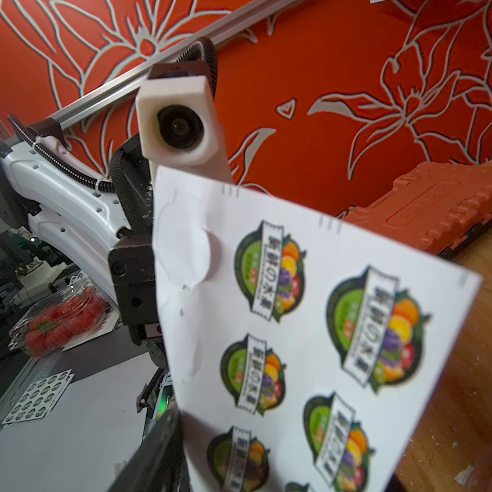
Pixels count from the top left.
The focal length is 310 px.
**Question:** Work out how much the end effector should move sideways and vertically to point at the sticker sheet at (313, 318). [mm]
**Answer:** right by 11 mm, up by 49 mm

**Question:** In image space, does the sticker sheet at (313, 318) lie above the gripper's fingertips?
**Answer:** yes

